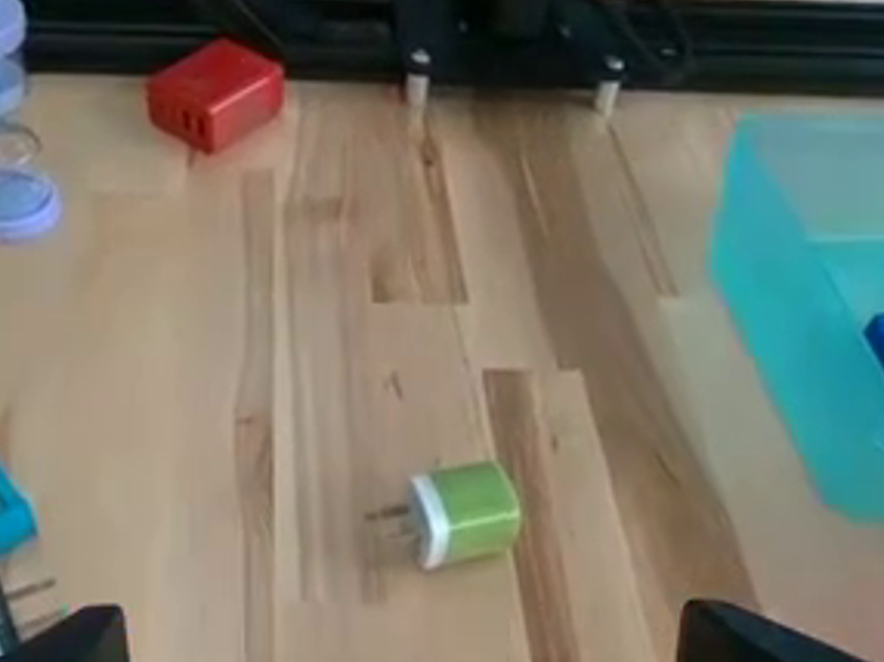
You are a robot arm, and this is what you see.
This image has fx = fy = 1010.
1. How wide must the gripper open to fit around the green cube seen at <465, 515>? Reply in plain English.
Something like 3.6 centimetres.
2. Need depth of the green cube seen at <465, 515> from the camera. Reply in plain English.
It's 34.7 centimetres away.
